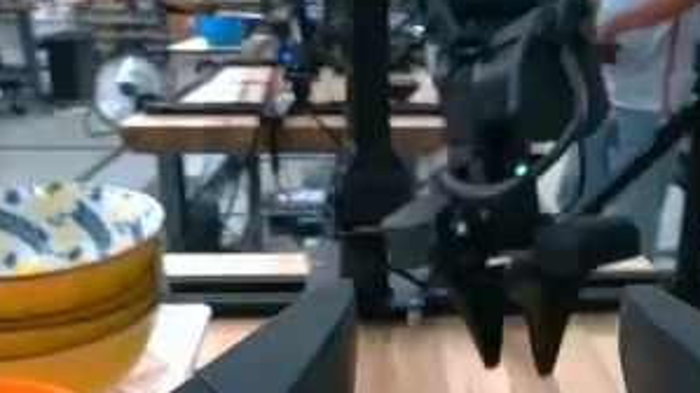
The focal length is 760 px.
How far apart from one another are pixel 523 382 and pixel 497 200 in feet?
0.902

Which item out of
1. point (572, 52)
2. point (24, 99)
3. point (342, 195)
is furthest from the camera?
point (24, 99)

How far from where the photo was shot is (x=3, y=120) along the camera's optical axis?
5.195 metres

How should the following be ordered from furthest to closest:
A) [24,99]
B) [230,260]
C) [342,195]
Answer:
[24,99]
[230,260]
[342,195]

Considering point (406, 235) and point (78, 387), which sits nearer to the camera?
point (78, 387)

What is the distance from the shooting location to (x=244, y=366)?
7.7 cm

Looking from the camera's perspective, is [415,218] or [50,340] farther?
[415,218]

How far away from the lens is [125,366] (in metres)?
0.384

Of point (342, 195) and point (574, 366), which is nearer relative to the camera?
point (574, 366)

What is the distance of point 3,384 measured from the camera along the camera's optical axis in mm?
289

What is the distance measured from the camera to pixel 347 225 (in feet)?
2.566

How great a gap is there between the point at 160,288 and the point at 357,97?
1.280 feet

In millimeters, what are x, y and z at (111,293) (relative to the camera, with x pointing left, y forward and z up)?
(107, 358, -44)

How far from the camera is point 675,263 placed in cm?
81.1

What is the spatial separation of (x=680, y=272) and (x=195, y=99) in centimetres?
149.2

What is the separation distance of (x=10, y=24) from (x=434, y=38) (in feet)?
17.510

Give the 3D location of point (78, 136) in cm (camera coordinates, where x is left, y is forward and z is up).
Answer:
(164.7, 485.5, 36.7)

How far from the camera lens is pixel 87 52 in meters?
5.130

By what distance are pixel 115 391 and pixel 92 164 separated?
400.0cm

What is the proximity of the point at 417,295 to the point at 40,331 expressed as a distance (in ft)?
1.708

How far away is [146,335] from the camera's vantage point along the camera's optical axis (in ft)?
1.290

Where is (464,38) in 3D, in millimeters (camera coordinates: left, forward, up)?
(-73, 472, 99)

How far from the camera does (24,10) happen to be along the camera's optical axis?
16.889 ft
